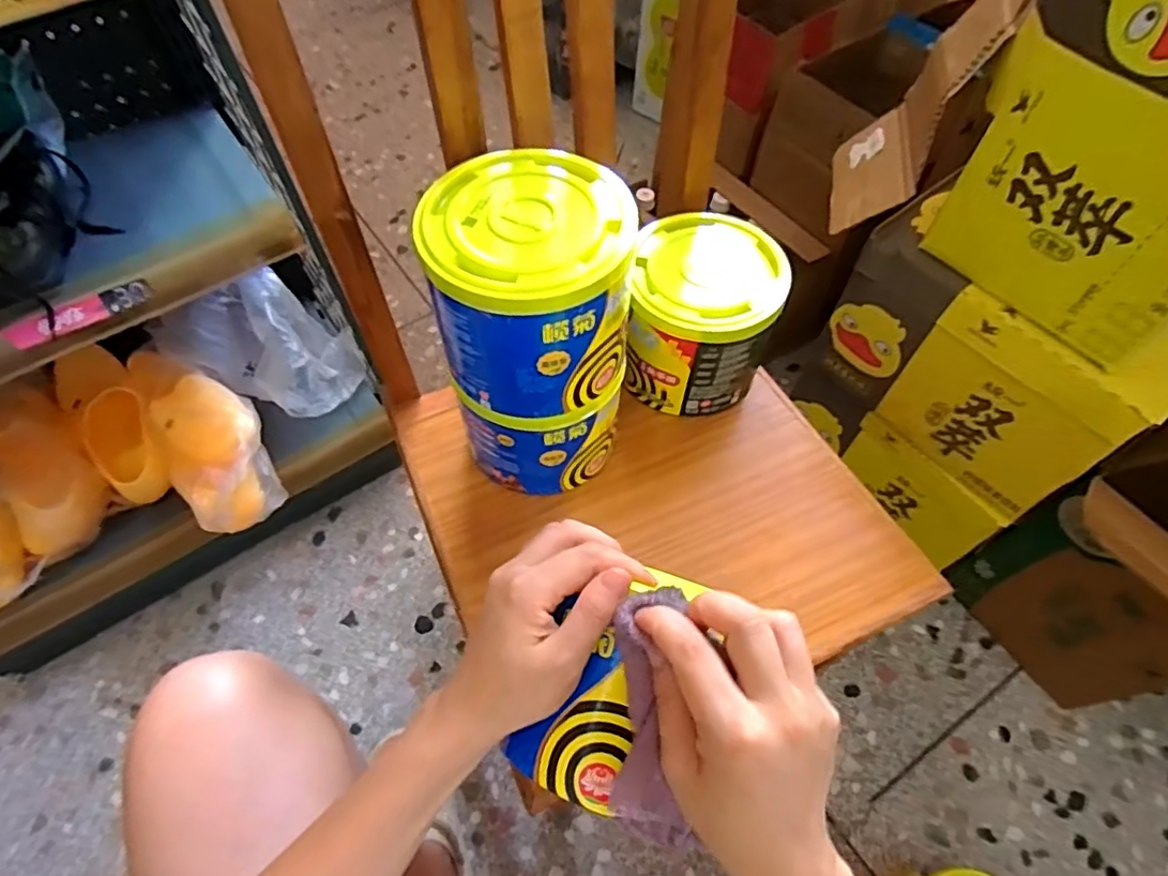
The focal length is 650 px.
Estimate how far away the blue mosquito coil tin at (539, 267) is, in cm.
43.9
